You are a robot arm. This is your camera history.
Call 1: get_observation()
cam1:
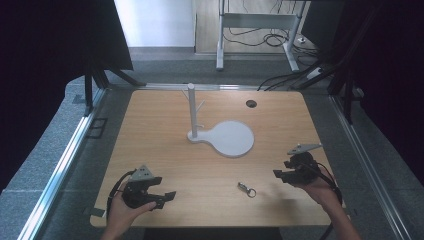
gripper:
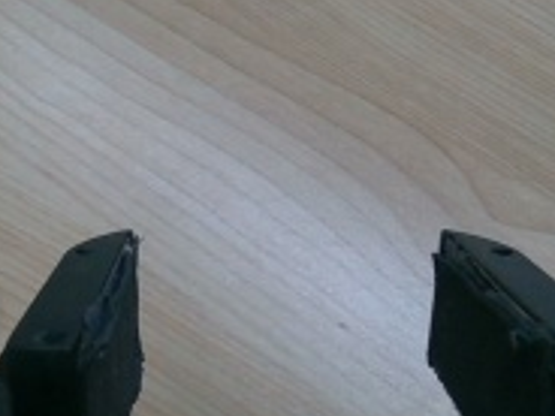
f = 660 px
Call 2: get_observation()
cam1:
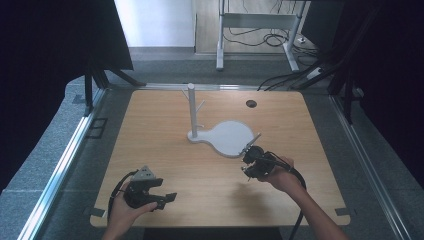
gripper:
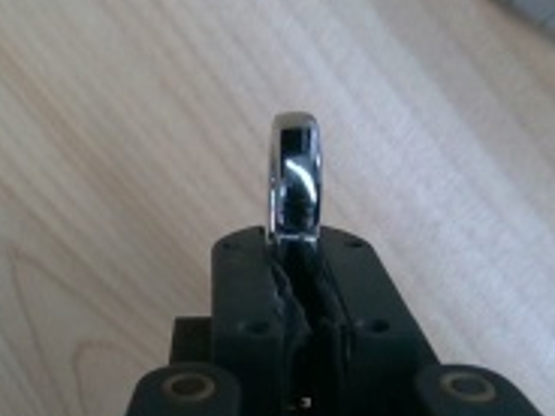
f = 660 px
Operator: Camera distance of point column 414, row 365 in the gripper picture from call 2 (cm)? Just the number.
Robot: 7.8
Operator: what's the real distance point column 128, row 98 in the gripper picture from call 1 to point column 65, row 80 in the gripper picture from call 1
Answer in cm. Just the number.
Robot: 2.2
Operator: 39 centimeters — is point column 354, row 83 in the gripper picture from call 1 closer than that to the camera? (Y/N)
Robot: Y
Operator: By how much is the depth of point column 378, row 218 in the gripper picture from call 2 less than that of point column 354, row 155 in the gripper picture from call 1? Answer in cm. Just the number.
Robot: 4.0
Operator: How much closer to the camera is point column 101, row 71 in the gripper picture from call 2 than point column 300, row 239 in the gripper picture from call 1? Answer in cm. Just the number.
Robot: 3.1
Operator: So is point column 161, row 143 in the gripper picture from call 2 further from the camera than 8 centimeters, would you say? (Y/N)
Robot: Y
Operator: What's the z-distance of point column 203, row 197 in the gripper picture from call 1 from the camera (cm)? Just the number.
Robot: 20.0
